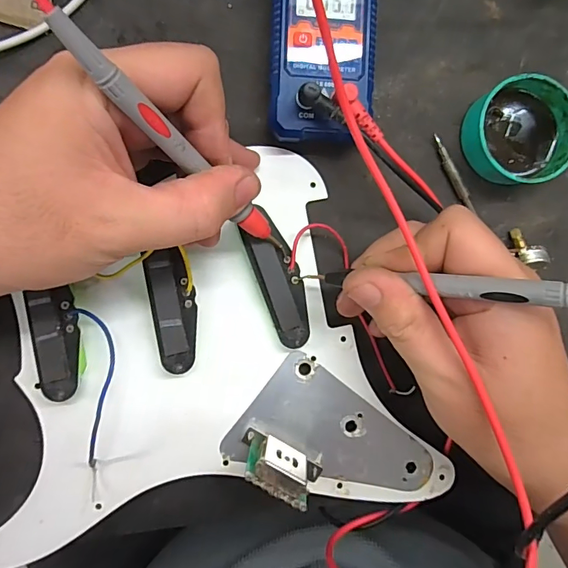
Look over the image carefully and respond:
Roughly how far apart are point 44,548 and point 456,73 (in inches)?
13.93

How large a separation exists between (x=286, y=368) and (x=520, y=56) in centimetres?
23.9

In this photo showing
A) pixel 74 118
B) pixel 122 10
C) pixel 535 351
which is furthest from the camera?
pixel 122 10

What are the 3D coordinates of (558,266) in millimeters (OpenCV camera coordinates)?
(176, -11, 268)

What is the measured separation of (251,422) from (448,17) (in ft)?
0.878

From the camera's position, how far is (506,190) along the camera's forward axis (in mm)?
259

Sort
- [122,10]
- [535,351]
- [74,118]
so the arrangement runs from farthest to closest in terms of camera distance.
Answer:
[122,10]
[535,351]
[74,118]

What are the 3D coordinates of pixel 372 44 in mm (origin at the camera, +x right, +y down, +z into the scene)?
(48, -130, 217)

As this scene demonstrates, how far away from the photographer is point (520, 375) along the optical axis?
183 millimetres

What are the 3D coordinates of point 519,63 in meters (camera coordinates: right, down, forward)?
(0.147, -0.137, 0.248)

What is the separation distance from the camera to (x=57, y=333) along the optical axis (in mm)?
229

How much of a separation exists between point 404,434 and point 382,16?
248 millimetres

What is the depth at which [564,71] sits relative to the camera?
0.823 feet

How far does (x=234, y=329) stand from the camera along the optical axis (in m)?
0.253

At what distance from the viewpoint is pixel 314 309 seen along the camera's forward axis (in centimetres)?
25.5

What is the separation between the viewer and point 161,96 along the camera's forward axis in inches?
6.18

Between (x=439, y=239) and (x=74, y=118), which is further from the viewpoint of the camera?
(x=439, y=239)

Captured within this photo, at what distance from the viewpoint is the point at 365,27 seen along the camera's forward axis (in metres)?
0.215

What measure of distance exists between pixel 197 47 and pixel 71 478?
23.0 centimetres

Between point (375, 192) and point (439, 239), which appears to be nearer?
point (439, 239)

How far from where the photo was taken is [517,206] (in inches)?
10.34

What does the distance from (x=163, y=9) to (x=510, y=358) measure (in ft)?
0.830

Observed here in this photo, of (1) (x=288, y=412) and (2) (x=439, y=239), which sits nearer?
(2) (x=439, y=239)
